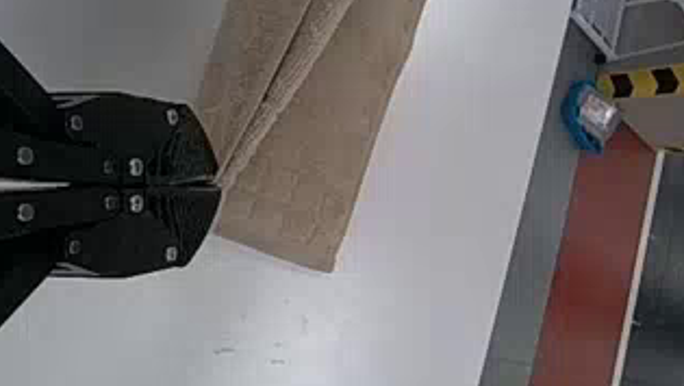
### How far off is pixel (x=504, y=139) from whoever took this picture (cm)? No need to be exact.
54 cm

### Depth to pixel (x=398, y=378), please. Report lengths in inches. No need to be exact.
18 in

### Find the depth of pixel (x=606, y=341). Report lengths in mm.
2447 mm

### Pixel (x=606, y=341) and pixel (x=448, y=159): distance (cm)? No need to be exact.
250 cm

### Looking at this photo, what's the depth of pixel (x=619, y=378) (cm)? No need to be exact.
257 cm

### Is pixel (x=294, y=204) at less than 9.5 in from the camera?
No

